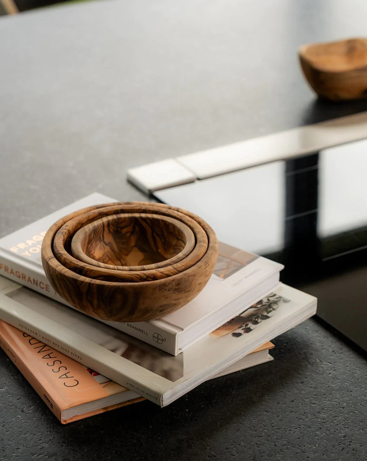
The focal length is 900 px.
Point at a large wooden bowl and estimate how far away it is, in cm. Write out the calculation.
Location: (128, 292)
Opposite edges: (47, 276), (210, 276)
Span in pixels = 210 - 47 = 163 px
Actual span ≈ 14.6 cm
Distance from the camera = focal length × actual span / span in pixels = 900 × 14.6 / 163 = 80.6 cm
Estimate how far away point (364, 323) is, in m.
0.930
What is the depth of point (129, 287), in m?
0.786
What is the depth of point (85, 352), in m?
0.855
